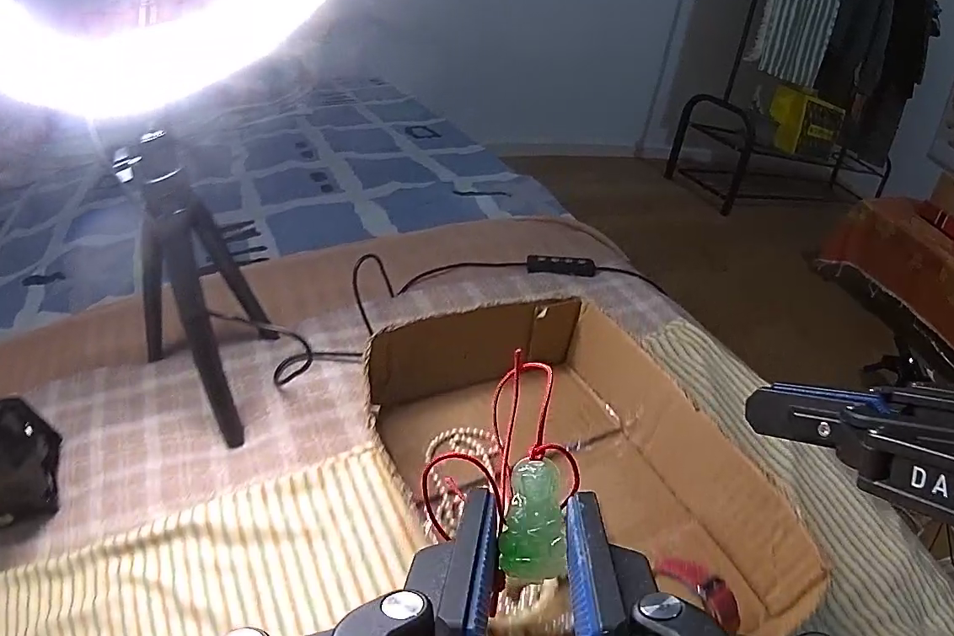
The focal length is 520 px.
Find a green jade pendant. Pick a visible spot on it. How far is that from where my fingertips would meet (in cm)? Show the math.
Where the fingertips would meet: pixel (525, 510), depth: about 13.1 cm
Green jade pendant: pixel (533, 551), depth: about 11.9 cm
Ahead = object depth - fingertip depth = 11.9 - 13.1 = -1.2 cm
Right of the fingertips: about 0.2 cm
Down from the fingertips: about 0.7 cm
Straight-line distance = sqrt(ahead^2 + right^2 + down^2) = sqrt((-1.2)^2 + 0.2^2 + 0.7^2) = 1.4 cm
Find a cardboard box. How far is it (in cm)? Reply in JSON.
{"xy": [673, 487], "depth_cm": 32.7}
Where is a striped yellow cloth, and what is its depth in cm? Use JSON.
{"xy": [888, 605], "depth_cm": 27.4}
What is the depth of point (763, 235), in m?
1.64
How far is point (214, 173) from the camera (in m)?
0.66
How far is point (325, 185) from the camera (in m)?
0.65
